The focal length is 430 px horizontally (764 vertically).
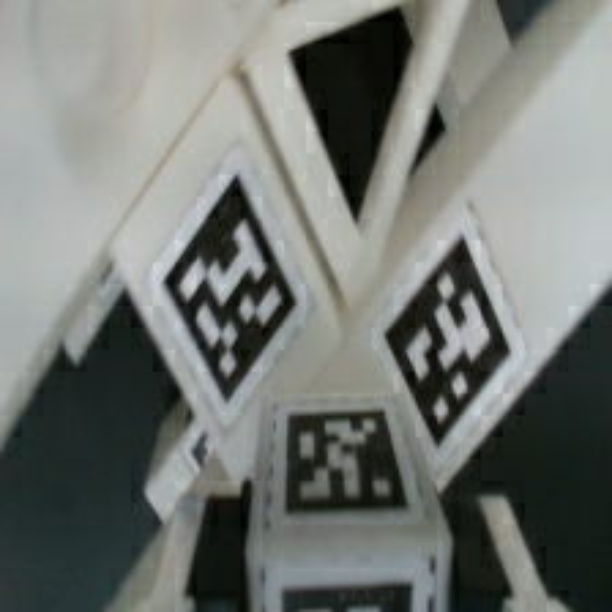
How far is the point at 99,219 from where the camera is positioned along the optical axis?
86mm

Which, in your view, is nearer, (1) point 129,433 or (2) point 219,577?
(2) point 219,577

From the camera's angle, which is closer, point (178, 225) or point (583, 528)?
point (178, 225)

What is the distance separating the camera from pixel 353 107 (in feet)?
0.59

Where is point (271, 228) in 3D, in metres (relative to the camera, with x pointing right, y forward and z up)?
(-0.008, 0.088, 0.008)

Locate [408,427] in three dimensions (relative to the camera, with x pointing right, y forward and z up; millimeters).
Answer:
(17, 76, -12)

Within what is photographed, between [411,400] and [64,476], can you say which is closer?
[411,400]

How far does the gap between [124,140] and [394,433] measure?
0.06 metres

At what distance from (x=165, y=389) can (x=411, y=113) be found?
0.14 m

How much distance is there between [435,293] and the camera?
9.2cm

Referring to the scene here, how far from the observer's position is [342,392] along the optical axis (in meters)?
0.09

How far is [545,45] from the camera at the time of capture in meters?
0.10

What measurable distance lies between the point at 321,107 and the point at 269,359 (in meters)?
0.10

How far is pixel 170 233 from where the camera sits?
0.09 meters

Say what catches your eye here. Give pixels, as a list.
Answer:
- ribbed panel (329,165)

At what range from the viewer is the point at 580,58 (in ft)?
0.28

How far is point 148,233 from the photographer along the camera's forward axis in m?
0.09

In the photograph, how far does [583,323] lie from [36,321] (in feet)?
0.68
